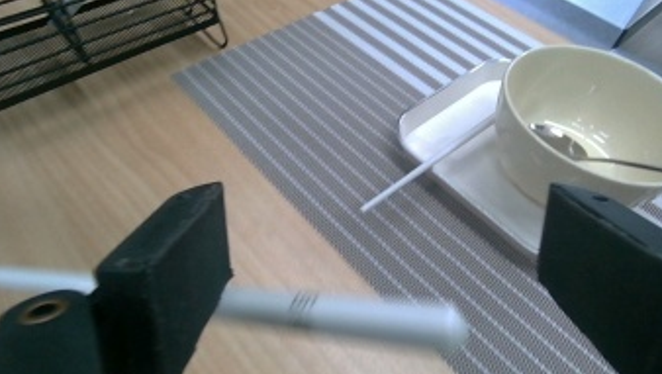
distance camera pixel (392, 314)
No need to be exact. Say it as you would aloud.

Three inches.

distance camera pixel (637, 57)
No need to be exact. Say it as you would aloud.

Fifty-seven inches.

distance camera pixel (380, 169)
No need to be exact. Say it as you would aloud.

Twelve inches.

